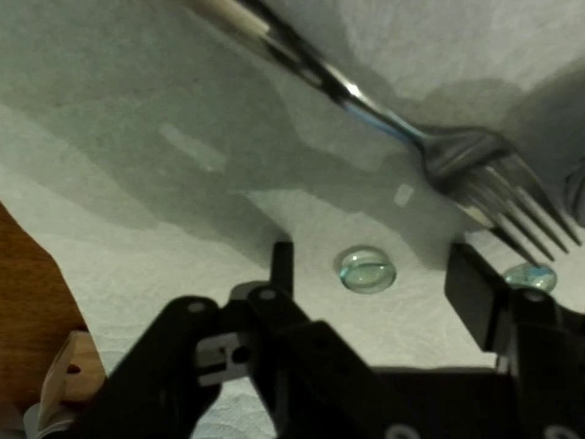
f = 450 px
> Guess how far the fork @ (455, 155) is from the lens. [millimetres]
134 mm
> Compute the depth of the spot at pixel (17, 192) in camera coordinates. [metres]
0.15 m
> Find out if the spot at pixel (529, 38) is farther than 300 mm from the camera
No
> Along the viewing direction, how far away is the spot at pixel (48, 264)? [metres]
0.19 m
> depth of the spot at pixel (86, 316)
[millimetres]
201 mm
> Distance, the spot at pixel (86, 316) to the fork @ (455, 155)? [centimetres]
17 cm
